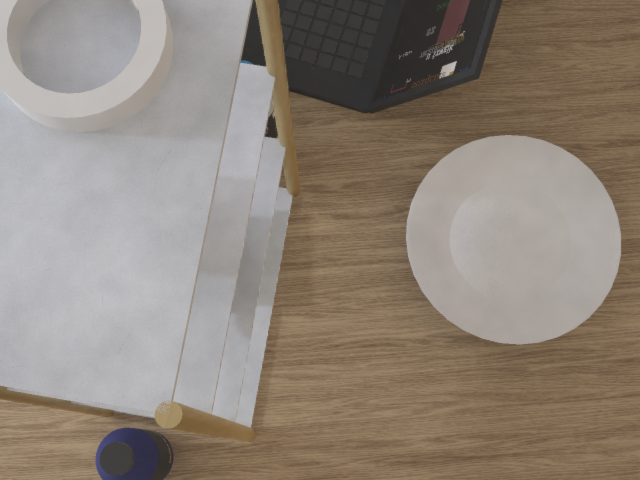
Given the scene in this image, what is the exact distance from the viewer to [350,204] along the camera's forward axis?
42.75 inches

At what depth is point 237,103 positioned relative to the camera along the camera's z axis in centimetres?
73.9

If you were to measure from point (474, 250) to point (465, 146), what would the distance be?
11.7 cm

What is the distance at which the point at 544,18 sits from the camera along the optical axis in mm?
1133

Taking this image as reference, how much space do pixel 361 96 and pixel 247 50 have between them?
144mm

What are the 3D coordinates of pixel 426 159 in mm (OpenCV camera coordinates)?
(122, -92, 1096)

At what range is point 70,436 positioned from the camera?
1.03 meters

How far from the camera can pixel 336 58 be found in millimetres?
1111

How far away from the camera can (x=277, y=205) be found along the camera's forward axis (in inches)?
42.54

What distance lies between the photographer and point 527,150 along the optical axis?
1.08 m

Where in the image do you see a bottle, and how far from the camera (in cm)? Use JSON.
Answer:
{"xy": [134, 455], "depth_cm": 89.5}

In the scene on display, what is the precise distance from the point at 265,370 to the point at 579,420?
1.126ft

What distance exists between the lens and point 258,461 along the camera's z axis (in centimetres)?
102.5

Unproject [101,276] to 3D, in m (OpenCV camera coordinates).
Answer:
(-0.122, 0.020, 0.533)

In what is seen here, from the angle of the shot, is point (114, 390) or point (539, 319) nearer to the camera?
point (114, 390)

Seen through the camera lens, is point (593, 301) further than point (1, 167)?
Yes

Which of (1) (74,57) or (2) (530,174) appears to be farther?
(2) (530,174)

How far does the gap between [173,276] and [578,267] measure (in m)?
0.64
